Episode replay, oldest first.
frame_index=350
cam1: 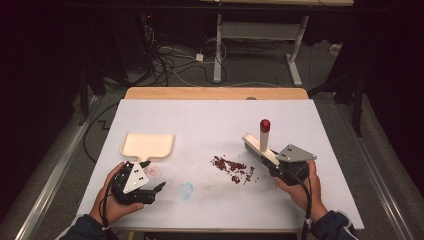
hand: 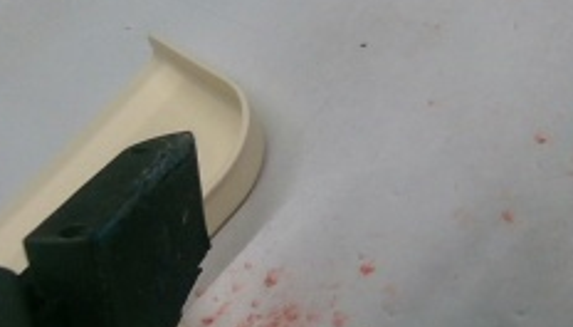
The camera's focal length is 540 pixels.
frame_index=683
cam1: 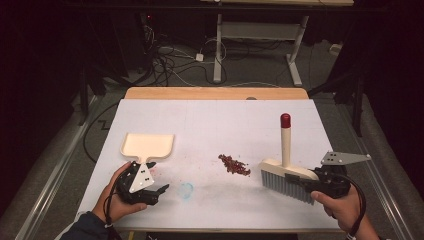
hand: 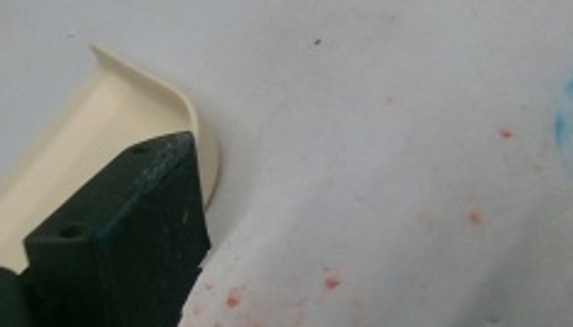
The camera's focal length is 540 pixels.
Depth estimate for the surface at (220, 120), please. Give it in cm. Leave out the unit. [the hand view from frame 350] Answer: 22.4
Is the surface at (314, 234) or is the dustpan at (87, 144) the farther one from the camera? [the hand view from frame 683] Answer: dustpan at (87, 144)
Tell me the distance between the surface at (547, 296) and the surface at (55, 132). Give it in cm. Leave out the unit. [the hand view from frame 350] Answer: 22.9
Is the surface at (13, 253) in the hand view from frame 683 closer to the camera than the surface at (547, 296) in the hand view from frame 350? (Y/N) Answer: N
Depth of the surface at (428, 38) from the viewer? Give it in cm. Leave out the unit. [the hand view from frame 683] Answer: 18.9
